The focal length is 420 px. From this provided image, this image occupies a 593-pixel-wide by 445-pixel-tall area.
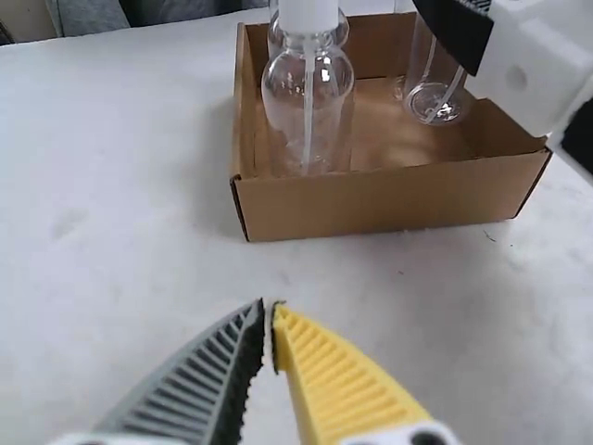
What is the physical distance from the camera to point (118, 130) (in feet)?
1.110

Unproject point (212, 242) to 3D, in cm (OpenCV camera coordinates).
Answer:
(-5.3, 1.2, 26.5)

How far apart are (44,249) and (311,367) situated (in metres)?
0.233

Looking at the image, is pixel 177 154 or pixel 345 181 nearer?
pixel 345 181

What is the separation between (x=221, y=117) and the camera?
348 mm

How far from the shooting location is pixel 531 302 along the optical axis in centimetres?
23.0

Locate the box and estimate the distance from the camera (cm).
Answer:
[371, 198], 23.9 cm

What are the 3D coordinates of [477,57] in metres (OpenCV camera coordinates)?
(0.076, -0.070, 0.176)

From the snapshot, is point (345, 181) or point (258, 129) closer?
point (345, 181)

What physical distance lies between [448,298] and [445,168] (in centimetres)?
7.2

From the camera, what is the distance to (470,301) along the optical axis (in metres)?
0.230

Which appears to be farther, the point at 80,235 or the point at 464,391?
the point at 80,235

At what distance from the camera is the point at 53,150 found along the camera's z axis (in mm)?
325

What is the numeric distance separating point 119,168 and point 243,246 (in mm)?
122

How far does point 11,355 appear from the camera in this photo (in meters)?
0.223

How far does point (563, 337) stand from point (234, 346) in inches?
7.57

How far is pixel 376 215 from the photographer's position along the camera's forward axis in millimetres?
252

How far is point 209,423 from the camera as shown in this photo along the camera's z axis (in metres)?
0.082
